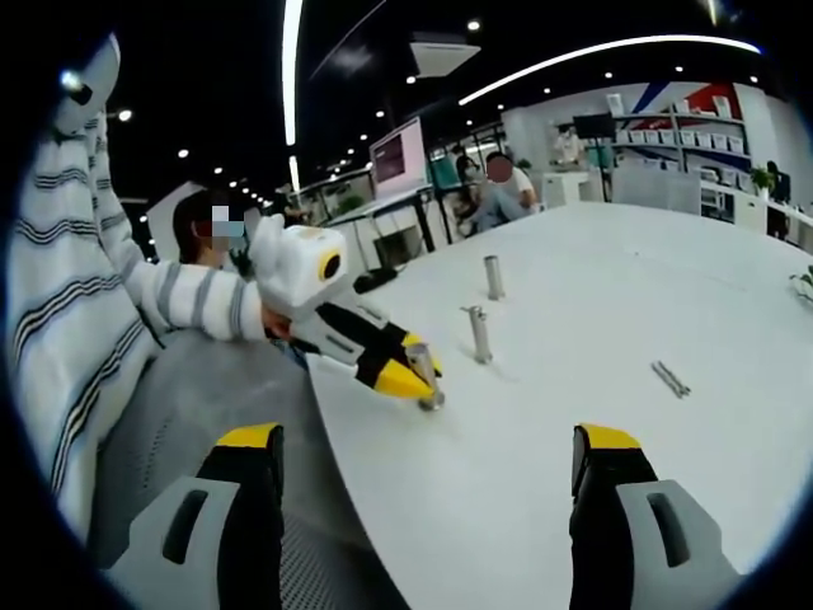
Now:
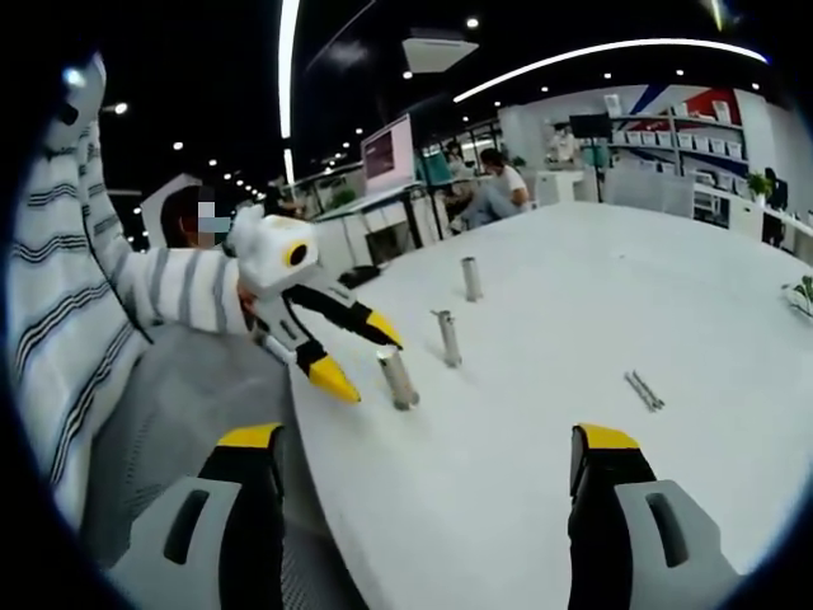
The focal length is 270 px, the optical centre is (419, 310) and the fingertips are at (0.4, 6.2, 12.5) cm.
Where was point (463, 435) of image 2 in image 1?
[496, 431]
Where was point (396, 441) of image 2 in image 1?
[423, 442]
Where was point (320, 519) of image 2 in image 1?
[355, 527]
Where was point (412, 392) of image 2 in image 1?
[437, 392]
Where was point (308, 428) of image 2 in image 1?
[335, 434]
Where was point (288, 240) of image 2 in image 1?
[321, 251]
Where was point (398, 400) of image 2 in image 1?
[422, 401]
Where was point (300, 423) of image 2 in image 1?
[326, 428]
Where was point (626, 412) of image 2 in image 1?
[653, 400]
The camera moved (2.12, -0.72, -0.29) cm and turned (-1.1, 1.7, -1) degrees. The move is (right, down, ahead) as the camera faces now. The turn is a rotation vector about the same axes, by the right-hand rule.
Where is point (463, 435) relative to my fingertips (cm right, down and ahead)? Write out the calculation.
In image 1: (496, 431)
Lens distortion: too large to triangulate
Estimated depth ≈ 20.3 cm
Right of the camera ≈ 3.5 cm
Down from the camera ≈ 10.2 cm
From the fingertips = (right, down, depth) - fingertips = (3.5, 10.2, 20.3) - (0.4, 6.2, 12.5) = (3.1, 4.0, 7.8) cm
If I closed now, would that point be between the fingertips? no
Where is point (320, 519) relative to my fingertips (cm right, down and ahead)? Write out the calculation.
In image 1: (355, 527)
Lens distortion: too large to triangulate
Estimated depth ≈ 16.3 cm
Right of the camera ≈ -8.2 cm
Down from the camera ≈ 17.3 cm
From the fingertips = (right, down, depth) - fingertips = (-8.2, 17.3, 16.3) - (0.4, 6.2, 12.5) = (-8.6, 11.1, 3.8) cm
If I closed now, would that point be between the fingertips? no
